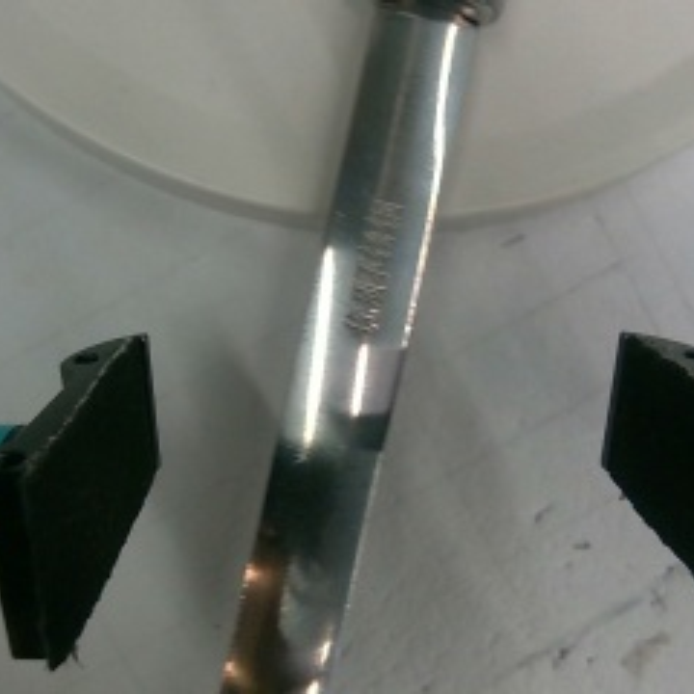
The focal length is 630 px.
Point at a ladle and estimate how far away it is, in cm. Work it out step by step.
Position in the image: (360, 333)
Edge pixels: (304, 332), (402, 358)
Apparent span = √((402 − 304)² + (358 − 332)²) = 101 px
Actual span ≈ 1.6 cm
Depth = focal length × actual span / apparent span = 630 × 1.6 / 101 = 10.0 cm
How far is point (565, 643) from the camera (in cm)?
12.1
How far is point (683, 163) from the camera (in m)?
0.118
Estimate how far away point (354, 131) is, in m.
0.104
